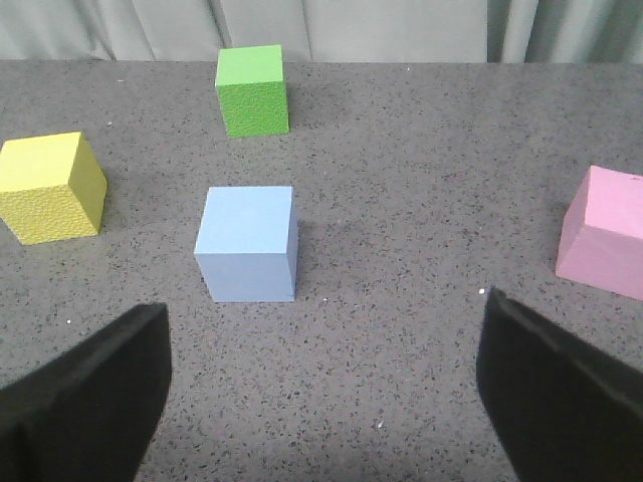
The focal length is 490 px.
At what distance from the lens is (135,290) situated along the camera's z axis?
1.220ft

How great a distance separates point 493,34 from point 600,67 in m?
0.12

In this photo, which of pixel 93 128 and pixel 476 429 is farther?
pixel 93 128

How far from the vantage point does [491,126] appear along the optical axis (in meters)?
0.48

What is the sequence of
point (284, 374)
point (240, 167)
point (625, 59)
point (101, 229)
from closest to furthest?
point (284, 374)
point (101, 229)
point (240, 167)
point (625, 59)

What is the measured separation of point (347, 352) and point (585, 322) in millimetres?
163

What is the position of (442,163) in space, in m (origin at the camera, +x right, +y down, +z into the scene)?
(0.109, -0.050, 0.447)

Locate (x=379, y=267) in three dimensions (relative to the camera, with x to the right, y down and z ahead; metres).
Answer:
(0.043, 0.037, 0.375)

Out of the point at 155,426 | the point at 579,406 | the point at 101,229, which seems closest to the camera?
the point at 579,406

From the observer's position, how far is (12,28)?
22.56 inches

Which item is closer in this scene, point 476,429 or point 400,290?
point 476,429

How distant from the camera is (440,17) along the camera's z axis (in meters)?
0.52

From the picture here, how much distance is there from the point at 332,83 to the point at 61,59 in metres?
0.33

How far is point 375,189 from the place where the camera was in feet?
1.41

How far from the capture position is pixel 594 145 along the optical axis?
1.485 ft

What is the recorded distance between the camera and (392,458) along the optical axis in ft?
0.94

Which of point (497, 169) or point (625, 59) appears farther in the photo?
point (625, 59)

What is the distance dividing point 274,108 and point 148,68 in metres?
0.21

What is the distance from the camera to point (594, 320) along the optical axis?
13.28 inches

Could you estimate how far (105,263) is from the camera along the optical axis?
1.277 feet

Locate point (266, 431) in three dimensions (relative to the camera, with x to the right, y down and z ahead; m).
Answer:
(-0.034, 0.129, 0.300)

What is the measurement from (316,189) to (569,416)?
0.36 meters

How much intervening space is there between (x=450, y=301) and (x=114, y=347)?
0.985ft
